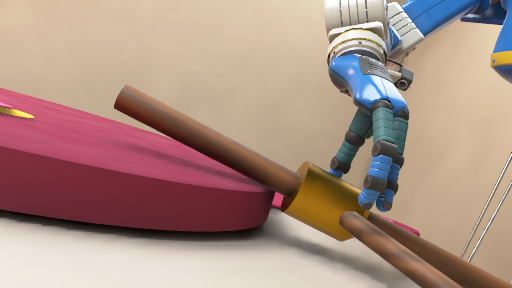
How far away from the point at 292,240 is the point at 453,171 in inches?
63.32

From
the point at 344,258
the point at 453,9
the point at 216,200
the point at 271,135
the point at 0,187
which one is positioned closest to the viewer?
the point at 0,187

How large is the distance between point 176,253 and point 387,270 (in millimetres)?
264

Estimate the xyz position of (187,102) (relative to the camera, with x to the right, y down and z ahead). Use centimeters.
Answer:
(-33.0, -20.0, 215.9)

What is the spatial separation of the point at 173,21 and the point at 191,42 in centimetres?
12.6

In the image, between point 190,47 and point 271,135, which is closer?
point 190,47

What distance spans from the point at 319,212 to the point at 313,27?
2.016 metres

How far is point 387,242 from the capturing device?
38.4 centimetres

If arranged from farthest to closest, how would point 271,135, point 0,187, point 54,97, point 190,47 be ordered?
point 271,135, point 190,47, point 54,97, point 0,187

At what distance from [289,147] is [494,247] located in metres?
1.063

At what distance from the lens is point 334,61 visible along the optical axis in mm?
482

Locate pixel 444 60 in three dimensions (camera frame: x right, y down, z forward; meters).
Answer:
(0.900, -0.399, 2.138)

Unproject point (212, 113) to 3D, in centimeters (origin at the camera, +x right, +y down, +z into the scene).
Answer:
(-21.4, -15.0, 219.8)

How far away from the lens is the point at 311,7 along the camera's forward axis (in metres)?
2.291

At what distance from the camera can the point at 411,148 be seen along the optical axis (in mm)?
2172

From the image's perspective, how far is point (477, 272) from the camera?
449 mm

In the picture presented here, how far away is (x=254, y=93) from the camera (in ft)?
7.376

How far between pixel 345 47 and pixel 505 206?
1392 mm

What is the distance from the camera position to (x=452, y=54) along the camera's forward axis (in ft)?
6.876

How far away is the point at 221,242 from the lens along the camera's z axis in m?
0.359

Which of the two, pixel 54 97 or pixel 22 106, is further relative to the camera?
pixel 54 97

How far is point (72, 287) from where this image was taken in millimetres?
195

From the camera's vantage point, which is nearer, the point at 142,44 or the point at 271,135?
the point at 142,44
